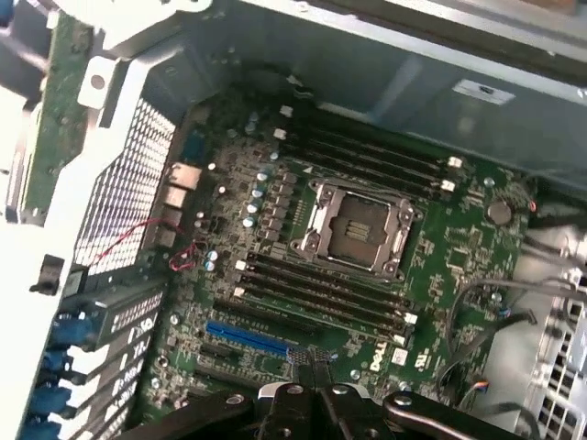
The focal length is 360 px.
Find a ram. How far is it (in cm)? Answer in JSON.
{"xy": [54, 109], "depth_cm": 26.8}
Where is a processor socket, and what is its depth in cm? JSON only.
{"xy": [354, 229], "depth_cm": 31.5}
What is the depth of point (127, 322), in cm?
24.2
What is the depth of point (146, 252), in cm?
29.1
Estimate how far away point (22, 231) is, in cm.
33.1
